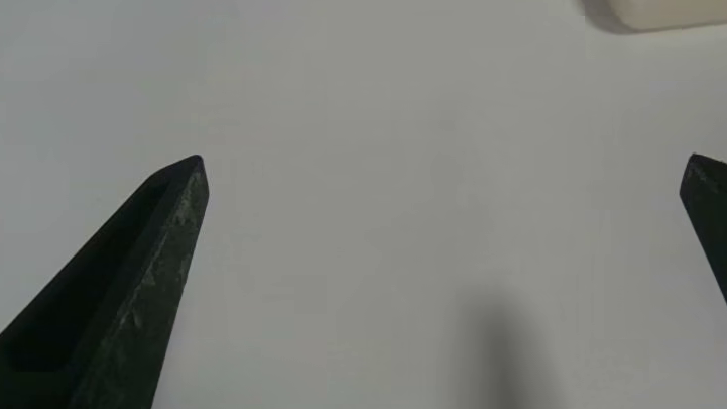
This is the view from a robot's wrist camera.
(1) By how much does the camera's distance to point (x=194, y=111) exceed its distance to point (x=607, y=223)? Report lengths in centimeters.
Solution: 6 centimeters
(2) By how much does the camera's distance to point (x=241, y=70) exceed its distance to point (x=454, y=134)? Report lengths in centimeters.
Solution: 4 centimeters
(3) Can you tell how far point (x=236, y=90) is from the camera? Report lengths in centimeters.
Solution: 27 centimeters
